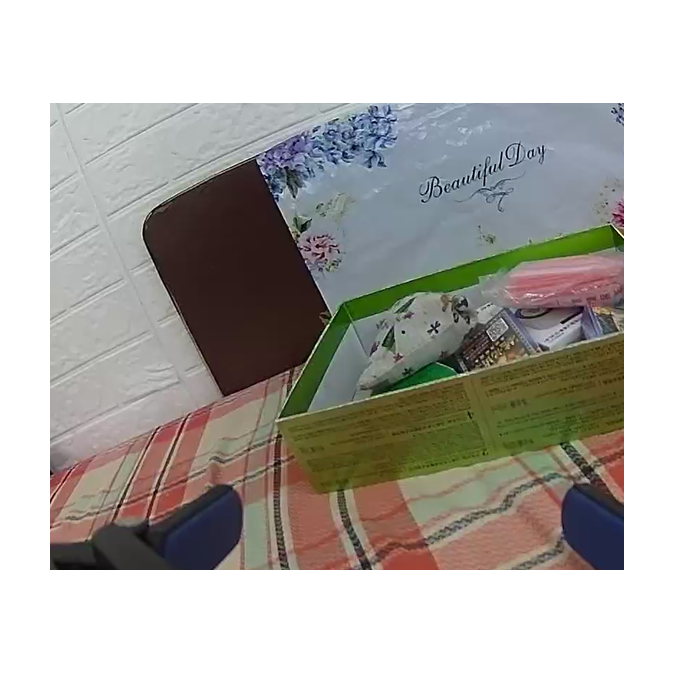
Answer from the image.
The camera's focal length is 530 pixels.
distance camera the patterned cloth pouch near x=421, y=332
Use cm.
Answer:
38.1 cm
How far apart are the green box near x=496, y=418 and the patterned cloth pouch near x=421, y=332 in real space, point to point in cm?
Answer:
9.3 cm
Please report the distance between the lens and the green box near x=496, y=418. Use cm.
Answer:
31.3 cm
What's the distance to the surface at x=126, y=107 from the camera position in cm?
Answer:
57.8 cm
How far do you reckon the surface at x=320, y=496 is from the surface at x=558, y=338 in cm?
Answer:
20.5 cm
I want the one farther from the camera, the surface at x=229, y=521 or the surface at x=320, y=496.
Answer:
The surface at x=320, y=496
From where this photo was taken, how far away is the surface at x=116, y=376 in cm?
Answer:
67.5 cm
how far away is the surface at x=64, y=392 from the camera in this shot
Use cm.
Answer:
67.8 cm
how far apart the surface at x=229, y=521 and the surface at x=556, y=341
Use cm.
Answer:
30.0 cm
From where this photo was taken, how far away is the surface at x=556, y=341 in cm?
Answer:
35.8 cm
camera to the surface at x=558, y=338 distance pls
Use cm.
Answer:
35.8 cm
